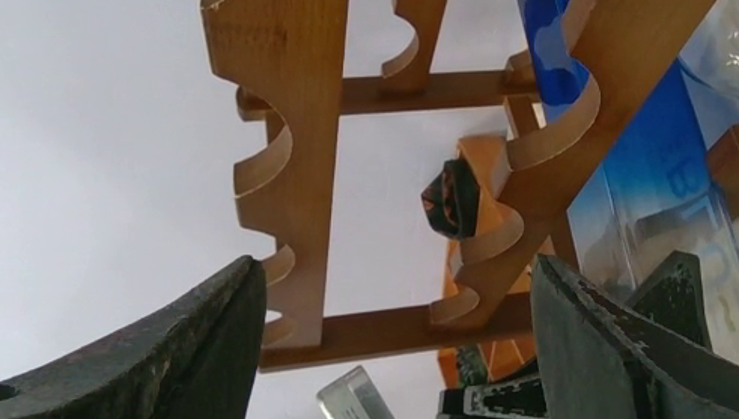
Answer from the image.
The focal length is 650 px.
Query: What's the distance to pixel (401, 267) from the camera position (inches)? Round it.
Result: about 32 inches
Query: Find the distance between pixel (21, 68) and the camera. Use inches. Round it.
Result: about 23 inches
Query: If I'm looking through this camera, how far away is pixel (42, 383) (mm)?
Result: about 81 millimeters
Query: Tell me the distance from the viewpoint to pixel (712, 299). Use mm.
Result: about 293 millimeters
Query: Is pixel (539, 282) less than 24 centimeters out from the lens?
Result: yes
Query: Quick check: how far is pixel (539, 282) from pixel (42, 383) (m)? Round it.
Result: about 0.09 meters
